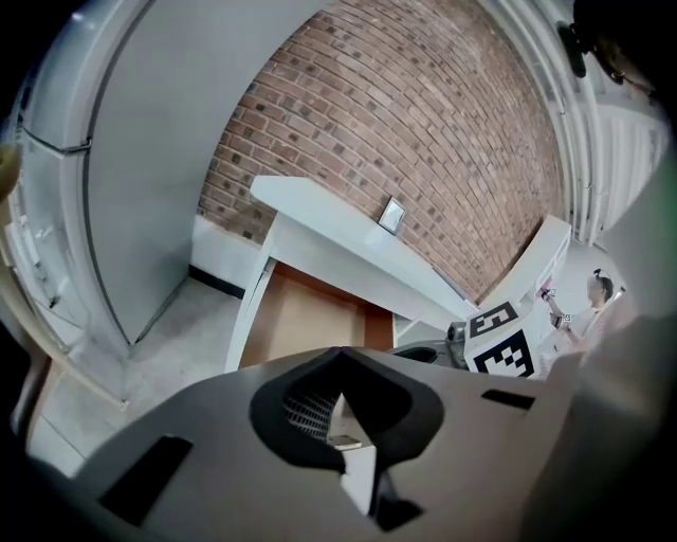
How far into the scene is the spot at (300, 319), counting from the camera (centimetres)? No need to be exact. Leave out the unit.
34
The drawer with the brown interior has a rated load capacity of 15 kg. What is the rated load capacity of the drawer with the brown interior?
15 kg.
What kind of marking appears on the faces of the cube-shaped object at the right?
The faces bear black-and-white square patterns resembling fiducial markers.
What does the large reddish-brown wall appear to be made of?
Brick.
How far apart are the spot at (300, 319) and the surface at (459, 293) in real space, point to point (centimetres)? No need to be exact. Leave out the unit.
51
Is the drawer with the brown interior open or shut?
It is open.
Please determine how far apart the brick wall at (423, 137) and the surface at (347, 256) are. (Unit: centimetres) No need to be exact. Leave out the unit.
77
